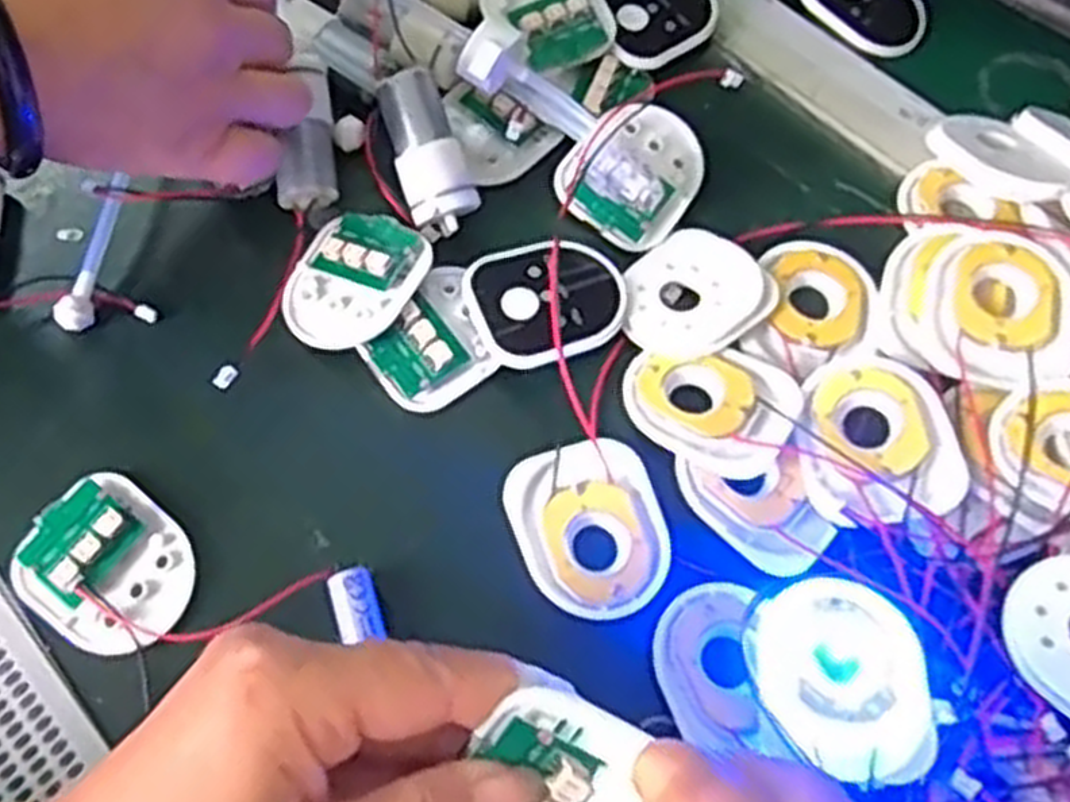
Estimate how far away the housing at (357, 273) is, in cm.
40.8
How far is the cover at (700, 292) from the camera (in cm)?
40.6
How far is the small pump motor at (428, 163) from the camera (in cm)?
42.0
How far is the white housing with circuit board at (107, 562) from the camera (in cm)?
35.8
